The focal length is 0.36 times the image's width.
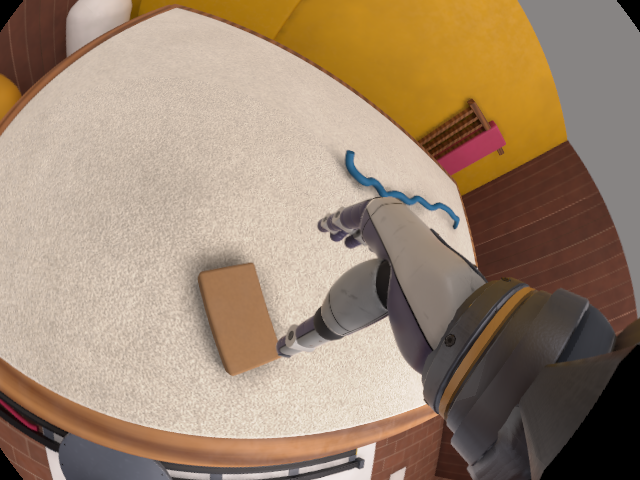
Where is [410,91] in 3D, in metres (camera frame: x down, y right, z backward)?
(-1.106, 0.674, -1.373)

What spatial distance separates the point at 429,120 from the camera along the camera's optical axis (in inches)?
61.82

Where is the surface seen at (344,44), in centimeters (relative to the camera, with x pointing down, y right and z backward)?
(-128.4, 16.1, -112.1)

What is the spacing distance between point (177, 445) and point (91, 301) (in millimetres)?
222

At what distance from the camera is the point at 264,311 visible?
11.52 inches

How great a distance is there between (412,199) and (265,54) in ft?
2.226

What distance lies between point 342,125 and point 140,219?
23.48 inches

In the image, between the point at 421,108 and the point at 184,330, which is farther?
the point at 421,108

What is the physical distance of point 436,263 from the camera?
0.077 m

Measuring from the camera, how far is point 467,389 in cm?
4.4

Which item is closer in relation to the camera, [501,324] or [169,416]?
[501,324]

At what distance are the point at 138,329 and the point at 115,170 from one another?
9.45 inches

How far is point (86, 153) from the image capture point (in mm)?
214

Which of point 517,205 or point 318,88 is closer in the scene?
point 318,88

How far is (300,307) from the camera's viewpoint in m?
0.364

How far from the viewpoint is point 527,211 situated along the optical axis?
1579mm

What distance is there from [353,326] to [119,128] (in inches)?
18.19

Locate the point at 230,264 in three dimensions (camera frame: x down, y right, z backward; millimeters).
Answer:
(36, -132, -321)

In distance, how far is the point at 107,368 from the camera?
0.166 meters

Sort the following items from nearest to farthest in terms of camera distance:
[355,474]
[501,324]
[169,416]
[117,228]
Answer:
[501,324]
[169,416]
[117,228]
[355,474]

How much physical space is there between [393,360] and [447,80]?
1797 millimetres

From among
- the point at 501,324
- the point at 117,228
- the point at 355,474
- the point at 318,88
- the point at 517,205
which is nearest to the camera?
the point at 501,324

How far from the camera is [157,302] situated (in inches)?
9.49
